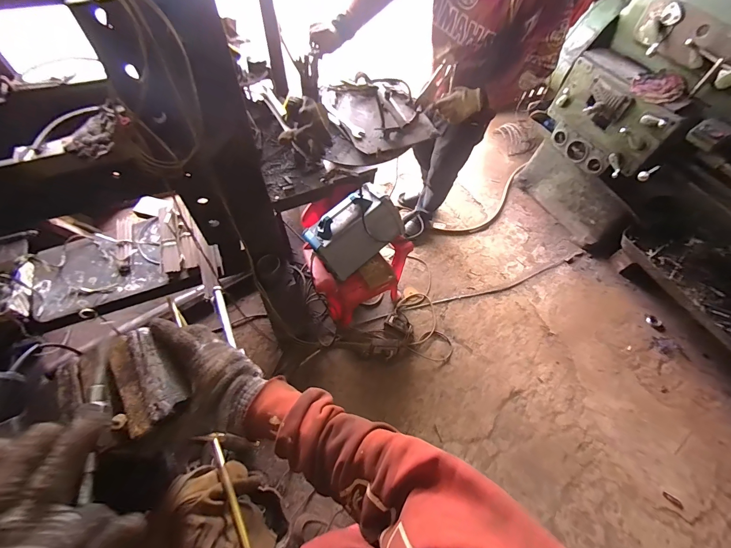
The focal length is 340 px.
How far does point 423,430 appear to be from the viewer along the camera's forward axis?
1.31 m

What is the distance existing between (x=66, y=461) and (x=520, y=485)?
1.36m

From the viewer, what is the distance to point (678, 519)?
1161 millimetres

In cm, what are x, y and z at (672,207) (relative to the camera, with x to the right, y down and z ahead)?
(129.3, -28.2, 142.0)

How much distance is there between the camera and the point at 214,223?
1061 millimetres

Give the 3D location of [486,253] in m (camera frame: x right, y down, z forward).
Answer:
(0.634, -0.107, 1.762)

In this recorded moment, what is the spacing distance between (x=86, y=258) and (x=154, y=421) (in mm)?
1063

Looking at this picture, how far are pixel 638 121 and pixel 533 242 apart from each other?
0.66 m

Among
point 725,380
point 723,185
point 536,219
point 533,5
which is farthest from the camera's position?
point 536,219

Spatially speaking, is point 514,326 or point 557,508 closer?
point 557,508

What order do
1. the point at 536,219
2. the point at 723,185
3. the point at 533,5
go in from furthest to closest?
the point at 536,219, the point at 723,185, the point at 533,5

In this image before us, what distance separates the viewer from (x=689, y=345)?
1.51 meters

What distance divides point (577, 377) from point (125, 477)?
5.245ft

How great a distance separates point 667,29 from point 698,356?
4.346ft

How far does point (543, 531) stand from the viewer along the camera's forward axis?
0.831ft

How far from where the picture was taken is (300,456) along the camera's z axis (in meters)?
0.39

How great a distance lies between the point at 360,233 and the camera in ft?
4.34

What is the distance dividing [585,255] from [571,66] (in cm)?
88.9

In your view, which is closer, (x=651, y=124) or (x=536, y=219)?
(x=651, y=124)

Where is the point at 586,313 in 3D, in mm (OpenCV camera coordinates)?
(1035, 183, 1577)

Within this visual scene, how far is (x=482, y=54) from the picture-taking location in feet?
3.42

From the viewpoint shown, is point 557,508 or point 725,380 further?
point 725,380

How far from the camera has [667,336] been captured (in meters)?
1.55
